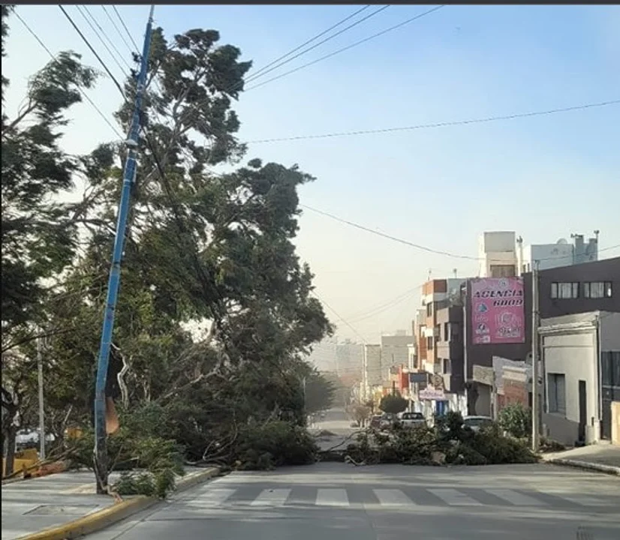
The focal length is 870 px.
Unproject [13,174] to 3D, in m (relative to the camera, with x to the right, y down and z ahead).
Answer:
(-4.93, -1.59, 14.45)

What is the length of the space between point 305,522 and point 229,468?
1785 centimetres

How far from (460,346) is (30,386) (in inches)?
1786

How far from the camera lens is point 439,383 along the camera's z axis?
7469cm

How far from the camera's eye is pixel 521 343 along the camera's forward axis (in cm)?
6003

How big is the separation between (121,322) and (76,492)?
7.69m

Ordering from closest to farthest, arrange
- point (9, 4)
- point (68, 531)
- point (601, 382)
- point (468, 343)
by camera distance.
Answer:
point (9, 4)
point (68, 531)
point (601, 382)
point (468, 343)

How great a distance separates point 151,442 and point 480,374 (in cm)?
4521

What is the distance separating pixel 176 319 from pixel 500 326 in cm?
3719

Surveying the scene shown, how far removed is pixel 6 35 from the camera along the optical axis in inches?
496

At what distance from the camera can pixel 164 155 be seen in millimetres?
28109

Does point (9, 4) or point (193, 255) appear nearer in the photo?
point (9, 4)

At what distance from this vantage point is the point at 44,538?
1037 centimetres

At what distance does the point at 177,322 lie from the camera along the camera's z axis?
25.7m

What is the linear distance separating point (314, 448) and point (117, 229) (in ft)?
62.9

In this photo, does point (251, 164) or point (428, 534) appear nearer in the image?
point (428, 534)

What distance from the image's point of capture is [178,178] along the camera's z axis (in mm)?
27344

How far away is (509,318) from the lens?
57062 mm

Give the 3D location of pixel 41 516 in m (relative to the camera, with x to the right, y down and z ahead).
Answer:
(-3.82, 3.51, 12.37)

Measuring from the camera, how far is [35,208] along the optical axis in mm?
16234

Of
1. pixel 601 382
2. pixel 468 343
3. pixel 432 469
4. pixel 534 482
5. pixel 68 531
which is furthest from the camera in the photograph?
pixel 468 343

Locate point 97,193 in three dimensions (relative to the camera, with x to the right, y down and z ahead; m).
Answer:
(-5.15, -1.87, 21.09)

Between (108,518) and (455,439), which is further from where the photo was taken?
(455,439)
